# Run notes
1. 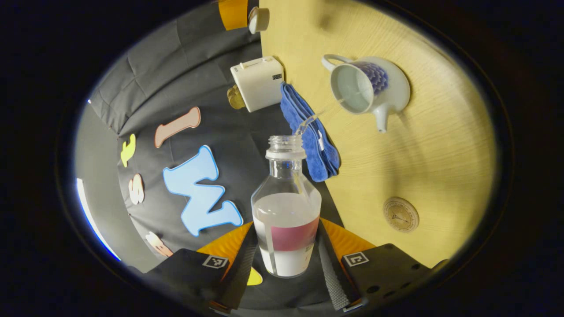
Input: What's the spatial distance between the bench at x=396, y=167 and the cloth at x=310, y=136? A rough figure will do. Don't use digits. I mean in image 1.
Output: two hundred eighty-five millimetres
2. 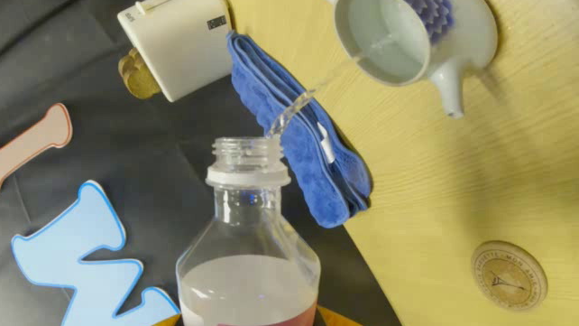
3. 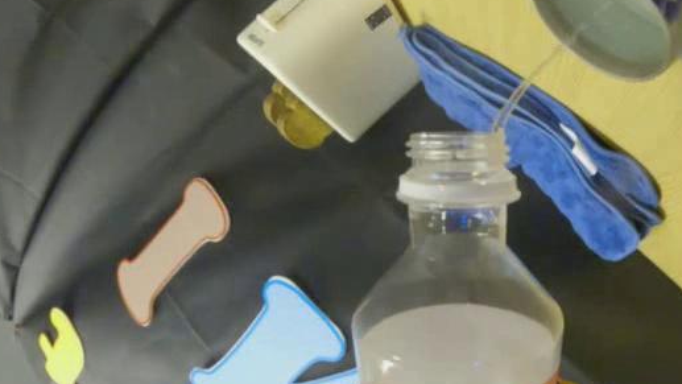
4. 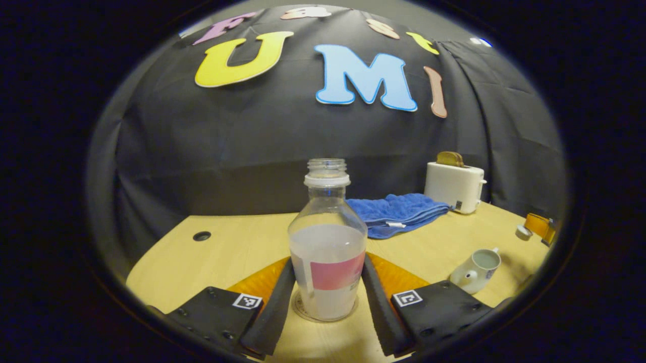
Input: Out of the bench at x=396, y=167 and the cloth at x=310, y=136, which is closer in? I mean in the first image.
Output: the bench
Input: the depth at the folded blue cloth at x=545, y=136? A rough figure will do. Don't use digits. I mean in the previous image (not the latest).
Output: three hundred eighty-five millimetres
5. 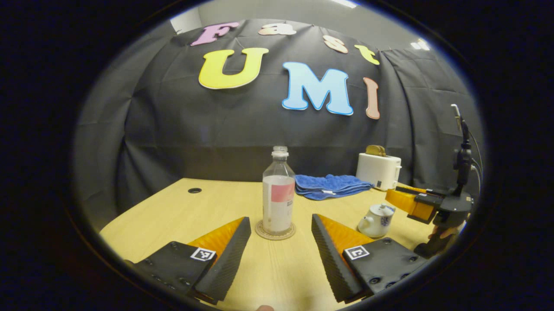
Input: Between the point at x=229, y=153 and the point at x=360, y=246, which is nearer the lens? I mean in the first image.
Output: the point at x=360, y=246
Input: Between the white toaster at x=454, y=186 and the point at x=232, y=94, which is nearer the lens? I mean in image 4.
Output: the point at x=232, y=94
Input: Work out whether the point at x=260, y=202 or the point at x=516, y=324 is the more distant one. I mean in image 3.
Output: the point at x=260, y=202
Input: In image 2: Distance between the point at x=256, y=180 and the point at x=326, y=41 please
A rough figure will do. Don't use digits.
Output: two hundred seventy-one millimetres
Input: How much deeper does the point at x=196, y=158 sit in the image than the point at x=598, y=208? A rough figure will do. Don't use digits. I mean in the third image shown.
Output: two hundred fifty-one millimetres
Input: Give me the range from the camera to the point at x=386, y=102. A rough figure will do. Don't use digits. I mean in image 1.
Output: one hundred nine millimetres
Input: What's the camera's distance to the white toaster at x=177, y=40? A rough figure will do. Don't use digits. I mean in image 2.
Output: four hundred eleven millimetres
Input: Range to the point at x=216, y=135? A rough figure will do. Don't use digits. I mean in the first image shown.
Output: five hundred thirty-seven millimetres
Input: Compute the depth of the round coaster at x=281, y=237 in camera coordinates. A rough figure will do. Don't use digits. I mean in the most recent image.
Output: two hundred fifty-six millimetres
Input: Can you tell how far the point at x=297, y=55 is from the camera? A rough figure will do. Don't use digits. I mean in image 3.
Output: four hundred fifty-eight millimetres
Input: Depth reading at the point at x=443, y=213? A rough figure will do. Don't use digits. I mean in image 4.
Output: four hundred thirty-six millimetres
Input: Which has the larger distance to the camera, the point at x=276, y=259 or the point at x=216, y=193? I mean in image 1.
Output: the point at x=216, y=193
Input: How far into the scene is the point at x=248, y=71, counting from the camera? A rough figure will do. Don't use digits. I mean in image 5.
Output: five hundred forty-seven millimetres
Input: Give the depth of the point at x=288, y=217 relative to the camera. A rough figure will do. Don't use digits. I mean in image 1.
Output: ninety-three millimetres
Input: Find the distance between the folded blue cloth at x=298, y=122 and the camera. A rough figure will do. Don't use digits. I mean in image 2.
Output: four hundred twenty-three millimetres
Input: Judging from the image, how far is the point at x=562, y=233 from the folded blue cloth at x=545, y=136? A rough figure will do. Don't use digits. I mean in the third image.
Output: one hundred ninety-one millimetres
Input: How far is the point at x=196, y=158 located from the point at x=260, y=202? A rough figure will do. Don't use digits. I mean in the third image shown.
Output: one hundred thirty-six millimetres
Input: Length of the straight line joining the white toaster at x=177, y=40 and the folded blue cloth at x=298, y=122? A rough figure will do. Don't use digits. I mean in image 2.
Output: two hundred fifty-two millimetres
